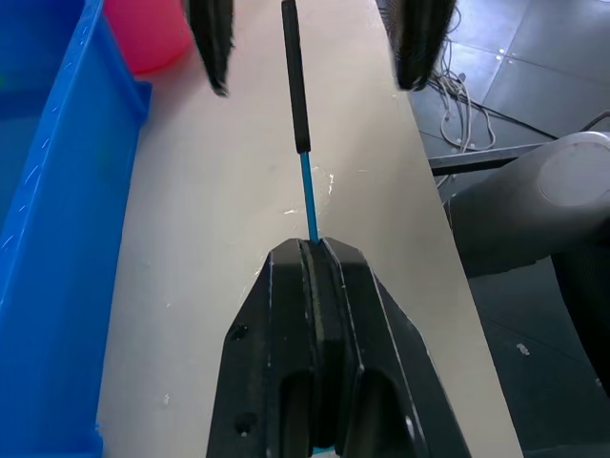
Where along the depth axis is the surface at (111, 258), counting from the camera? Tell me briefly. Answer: Estimated at 23.5 centimeters.
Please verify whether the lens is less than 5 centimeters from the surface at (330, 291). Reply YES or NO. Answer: NO
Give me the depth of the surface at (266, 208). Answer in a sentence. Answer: The camera is 25.8 centimeters from the surface at (266, 208).
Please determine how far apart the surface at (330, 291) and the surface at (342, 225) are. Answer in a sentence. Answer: It's about 18.1 centimeters.
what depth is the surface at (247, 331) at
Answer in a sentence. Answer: Its depth is about 6.2 centimeters.
